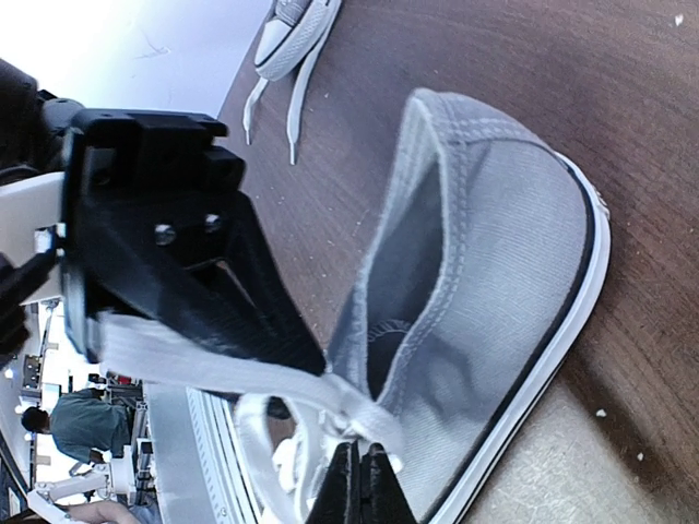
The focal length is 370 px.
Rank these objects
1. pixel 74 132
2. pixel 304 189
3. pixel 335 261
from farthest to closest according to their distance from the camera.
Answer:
pixel 304 189, pixel 335 261, pixel 74 132

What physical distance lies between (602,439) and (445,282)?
8.0 cm

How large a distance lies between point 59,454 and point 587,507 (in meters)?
3.495

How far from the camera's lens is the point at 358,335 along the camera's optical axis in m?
0.111

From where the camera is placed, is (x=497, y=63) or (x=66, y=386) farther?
(x=66, y=386)

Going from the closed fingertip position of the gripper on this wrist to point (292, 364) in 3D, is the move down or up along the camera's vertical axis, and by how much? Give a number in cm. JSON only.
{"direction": "up", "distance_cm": 2.5}

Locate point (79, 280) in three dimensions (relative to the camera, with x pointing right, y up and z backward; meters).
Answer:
(-0.094, -0.007, -0.102)

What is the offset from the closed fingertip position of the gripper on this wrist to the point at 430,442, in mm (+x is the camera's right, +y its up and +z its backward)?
(25, -10, -26)

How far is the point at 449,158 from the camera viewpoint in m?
0.082

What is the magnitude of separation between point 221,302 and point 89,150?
64mm

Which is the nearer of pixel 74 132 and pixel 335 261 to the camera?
pixel 74 132

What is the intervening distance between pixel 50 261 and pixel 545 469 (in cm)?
19.1

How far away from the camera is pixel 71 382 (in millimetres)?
2695

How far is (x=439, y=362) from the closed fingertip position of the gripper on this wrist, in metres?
0.041

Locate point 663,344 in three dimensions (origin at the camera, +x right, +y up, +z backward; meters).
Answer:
(0.098, -0.027, -0.087)

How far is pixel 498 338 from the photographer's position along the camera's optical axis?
0.104 metres

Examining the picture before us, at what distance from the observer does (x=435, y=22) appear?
194mm

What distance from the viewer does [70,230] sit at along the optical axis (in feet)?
0.331

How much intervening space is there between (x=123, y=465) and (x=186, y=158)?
1.122 m

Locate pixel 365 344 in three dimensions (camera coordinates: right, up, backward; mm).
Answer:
(3, -26, -111)

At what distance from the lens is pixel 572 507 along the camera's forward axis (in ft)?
0.316

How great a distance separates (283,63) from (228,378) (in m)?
0.311

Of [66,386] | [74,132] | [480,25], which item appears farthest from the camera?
[66,386]

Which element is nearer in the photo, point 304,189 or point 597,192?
point 597,192

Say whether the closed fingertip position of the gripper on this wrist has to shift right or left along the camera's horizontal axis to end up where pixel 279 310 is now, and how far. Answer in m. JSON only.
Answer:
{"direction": "left", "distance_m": 0.026}

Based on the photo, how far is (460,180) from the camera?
3.42 inches

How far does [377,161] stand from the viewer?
0.714 feet
